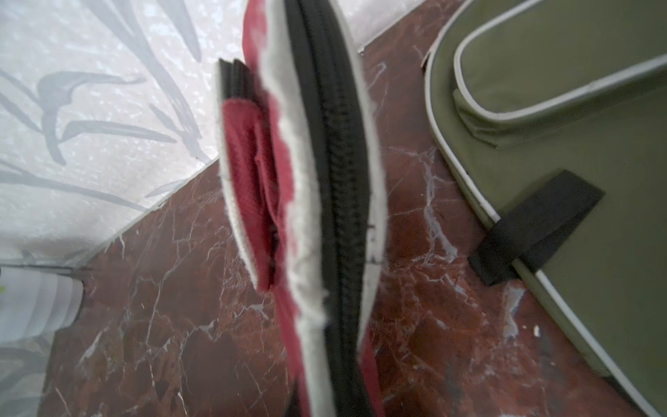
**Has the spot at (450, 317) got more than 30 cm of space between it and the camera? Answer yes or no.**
No.

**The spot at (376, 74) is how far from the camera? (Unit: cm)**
24.2 cm from the camera.

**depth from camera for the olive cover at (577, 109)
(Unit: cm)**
13.4 cm.

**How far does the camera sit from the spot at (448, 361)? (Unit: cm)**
15.4 cm from the camera.

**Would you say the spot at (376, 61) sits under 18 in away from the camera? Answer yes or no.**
Yes.

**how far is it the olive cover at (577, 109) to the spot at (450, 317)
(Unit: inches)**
It's about 5.5 in.

